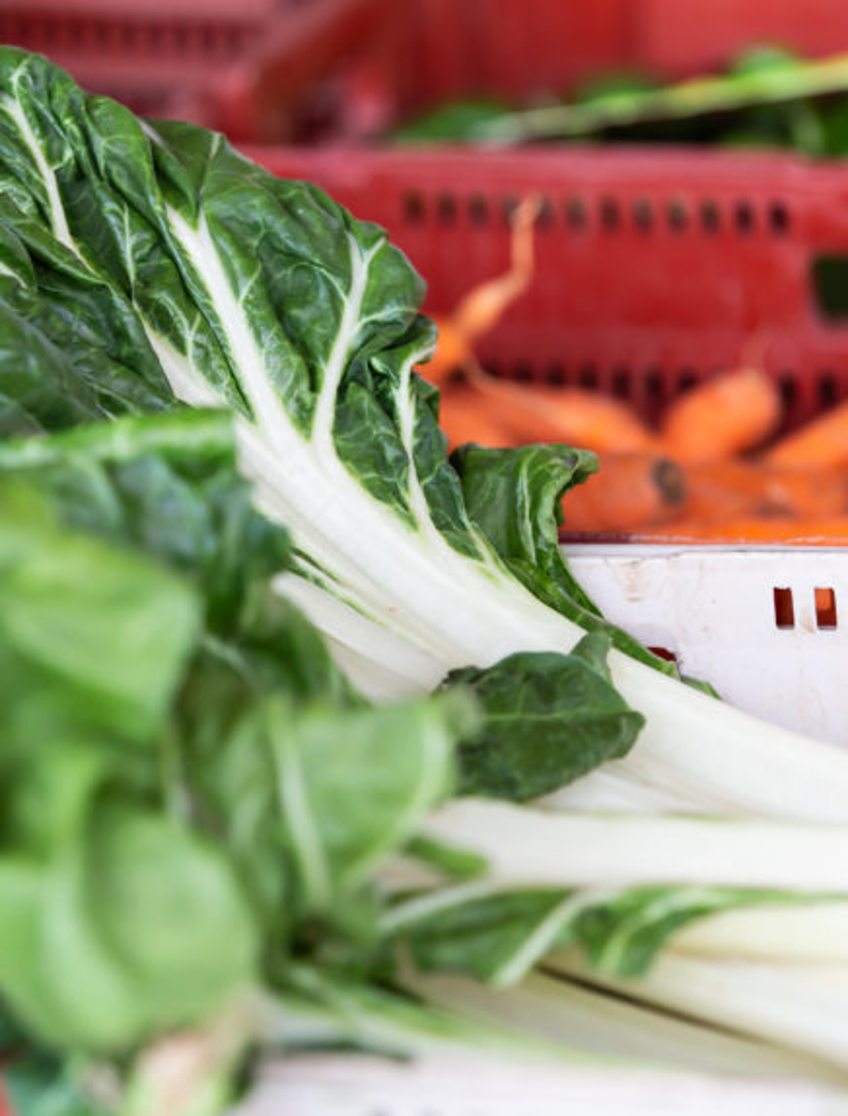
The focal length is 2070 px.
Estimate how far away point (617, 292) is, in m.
1.40
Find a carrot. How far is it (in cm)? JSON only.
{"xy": [485, 302], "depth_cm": 134.8}
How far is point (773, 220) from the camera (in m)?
1.39
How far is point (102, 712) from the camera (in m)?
0.72
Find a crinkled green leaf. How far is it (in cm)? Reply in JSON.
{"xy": [535, 523], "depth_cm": 98.5}
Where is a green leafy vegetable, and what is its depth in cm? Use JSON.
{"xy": [543, 722], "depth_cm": 86.0}
